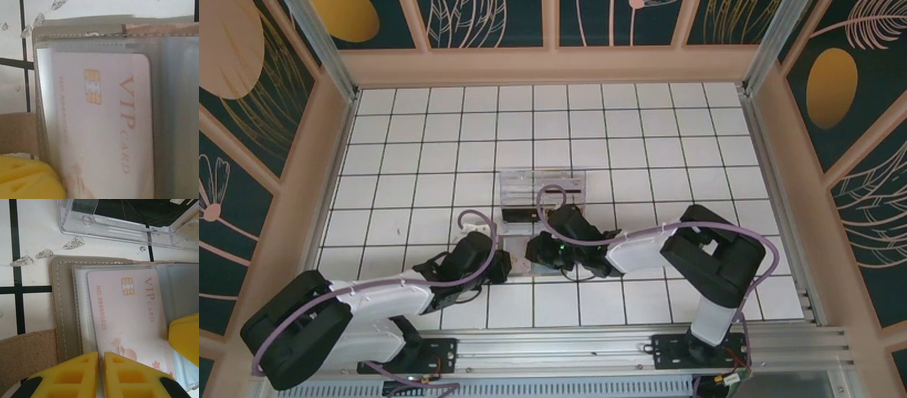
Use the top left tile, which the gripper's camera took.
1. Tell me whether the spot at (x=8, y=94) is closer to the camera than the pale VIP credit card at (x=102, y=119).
no
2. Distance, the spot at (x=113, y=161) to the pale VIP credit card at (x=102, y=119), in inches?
0.6 inches
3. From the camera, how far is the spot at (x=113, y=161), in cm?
10.3 centimetres
